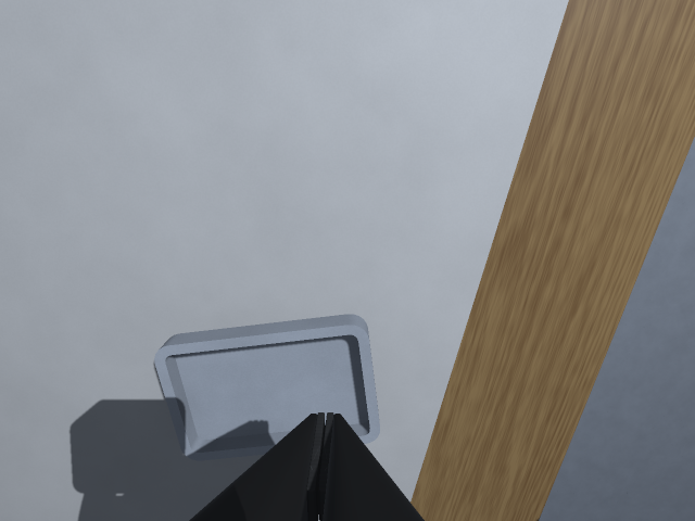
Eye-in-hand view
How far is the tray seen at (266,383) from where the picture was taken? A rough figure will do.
I'd estimate 0.20 m.

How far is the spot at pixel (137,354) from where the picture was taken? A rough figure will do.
I'd estimate 0.20 m.

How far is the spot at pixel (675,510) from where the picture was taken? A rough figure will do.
I'd estimate 1.41 m.

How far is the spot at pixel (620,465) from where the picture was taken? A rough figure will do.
I'd estimate 1.35 m.

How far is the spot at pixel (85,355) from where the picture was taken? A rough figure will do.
I'd estimate 0.20 m.

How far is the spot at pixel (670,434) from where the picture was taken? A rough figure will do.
I'd estimate 1.32 m.

